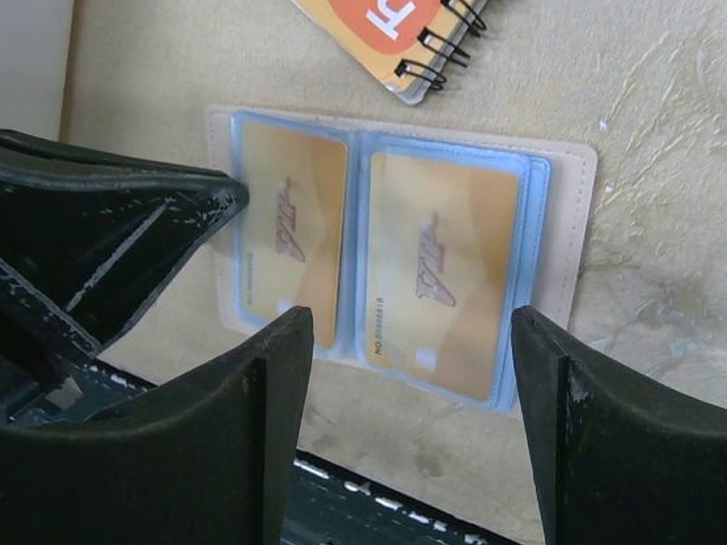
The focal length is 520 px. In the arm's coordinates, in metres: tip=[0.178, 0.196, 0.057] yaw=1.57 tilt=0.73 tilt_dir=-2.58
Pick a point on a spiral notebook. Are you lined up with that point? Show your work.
Spiral notebook: pixel (400, 3)
Where the gripper would land, going straight down: (467, 273)
Offset right in the image ~ -0.019 m
Offset up in the image ~ 0.090 m
Image right, in the arm's axes = (cos(yaw), sin(yaw)) = (cos(1.57), sin(1.57)) = (0.001, 1.000)
Image up, in the arm's axes = (-sin(yaw), cos(yaw)) = (-1.000, 0.001)
Move = offset right * image right + offset up * image up = -0.019 * (0.001, 1.000) + 0.090 * (-1.000, 0.001) = (-0.090, -0.019) m
Target = tip + move = (0.178, 0.196) + (-0.090, -0.019) = (0.088, 0.177) m
Distance to move = sqrt((-0.090)**2 + (-0.019)**2) = 0.092 m
Lined up (within 0.02 m)? 0.092 >= 0.02, so no
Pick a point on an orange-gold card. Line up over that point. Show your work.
Orange-gold card: pixel (292, 170)
Where the gripper would land, going straight down: (467, 273)
Offset right in the image ~ -0.073 m
Offset up in the image ~ 0.034 m
Image right, in the arm's axes = (cos(yaw), sin(yaw)) = (cos(1.57), sin(1.57)) = (0.001, 1.000)
Image up, in the arm's axes = (-sin(yaw), cos(yaw)) = (-1.000, 0.001)
Move = offset right * image right + offset up * image up = -0.073 * (0.001, 1.000) + 0.034 * (-1.000, 0.001) = (-0.034, -0.073) m
Target = tip + move = (0.178, 0.196) + (-0.034, -0.073) = (0.144, 0.123) m
Distance to move = sqrt((-0.034)**2 + (-0.073)**2) = 0.081 m
Lined up to begin with (within 0.02 m)? 0.081 >= 0.02, so no
